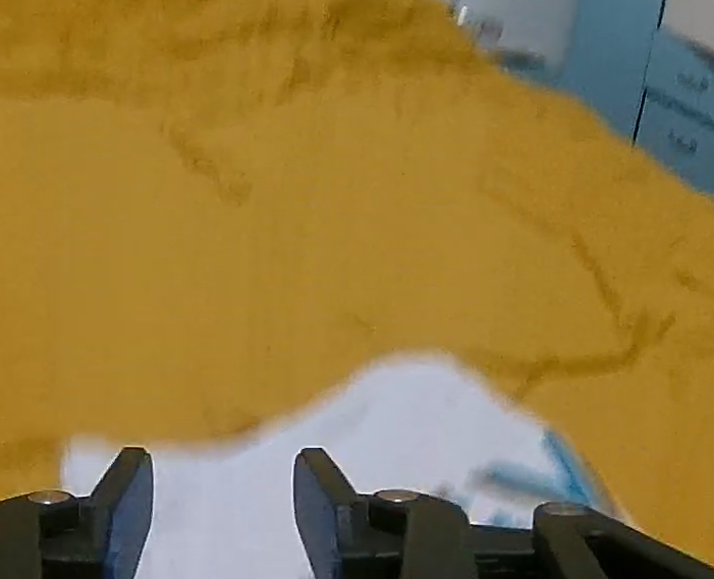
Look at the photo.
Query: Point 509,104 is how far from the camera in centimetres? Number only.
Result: 122.7
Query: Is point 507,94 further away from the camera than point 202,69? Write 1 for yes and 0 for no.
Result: 1
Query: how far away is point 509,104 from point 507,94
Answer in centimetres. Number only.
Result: 7.4
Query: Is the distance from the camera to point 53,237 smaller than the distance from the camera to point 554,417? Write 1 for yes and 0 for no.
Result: 0
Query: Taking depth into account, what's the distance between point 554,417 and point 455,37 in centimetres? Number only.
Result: 137.8
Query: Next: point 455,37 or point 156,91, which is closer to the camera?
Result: point 156,91
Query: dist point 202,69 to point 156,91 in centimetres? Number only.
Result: 12.1
